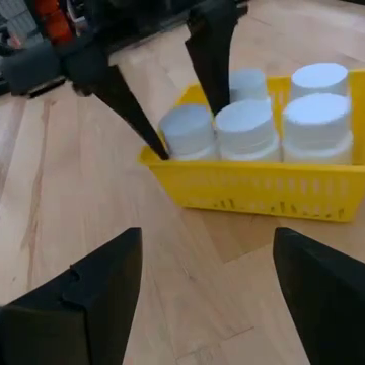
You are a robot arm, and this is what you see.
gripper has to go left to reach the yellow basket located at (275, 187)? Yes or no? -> no
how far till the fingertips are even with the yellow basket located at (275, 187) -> 9.7 centimetres
